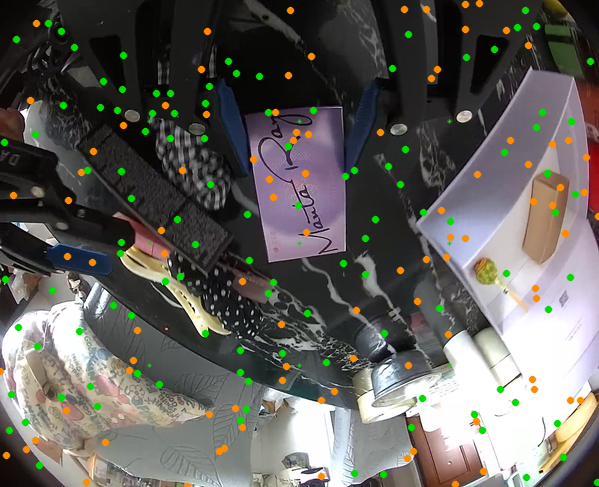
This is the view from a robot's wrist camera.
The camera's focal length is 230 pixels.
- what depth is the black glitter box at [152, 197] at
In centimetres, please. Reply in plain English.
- Measured from the camera, the black glitter box at [152, 197] is 9.7 centimeters away.
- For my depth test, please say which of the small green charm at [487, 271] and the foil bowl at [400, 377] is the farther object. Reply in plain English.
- Measured from the camera, the farther of the small green charm at [487, 271] and the foil bowl at [400, 377] is the foil bowl.
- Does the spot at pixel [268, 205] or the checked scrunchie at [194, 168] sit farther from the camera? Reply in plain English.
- When the spot at pixel [268, 205] and the checked scrunchie at [194, 168] are compared by camera distance, the farther is the spot at pixel [268, 205].
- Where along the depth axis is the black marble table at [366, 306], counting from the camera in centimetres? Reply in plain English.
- The distance between the lens and the black marble table at [366, 306] is 19.7 centimeters.
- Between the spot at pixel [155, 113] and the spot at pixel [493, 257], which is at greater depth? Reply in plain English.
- Looking at the spot at pixel [155, 113] and the spot at pixel [493, 257], the one further back is the spot at pixel [493, 257].
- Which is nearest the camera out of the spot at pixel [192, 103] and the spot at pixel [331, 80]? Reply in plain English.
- Of the two, the spot at pixel [192, 103] and the spot at pixel [331, 80], the one nearest the camera is the spot at pixel [192, 103].
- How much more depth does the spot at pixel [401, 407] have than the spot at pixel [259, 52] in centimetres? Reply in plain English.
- How much farther the spot at pixel [401, 407] is than the spot at pixel [259, 52] from the camera: 20.0 centimeters.
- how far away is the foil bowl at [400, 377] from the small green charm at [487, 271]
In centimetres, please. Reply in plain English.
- The distance of the small green charm at [487, 271] from the foil bowl at [400, 377] is about 15.2 centimeters.
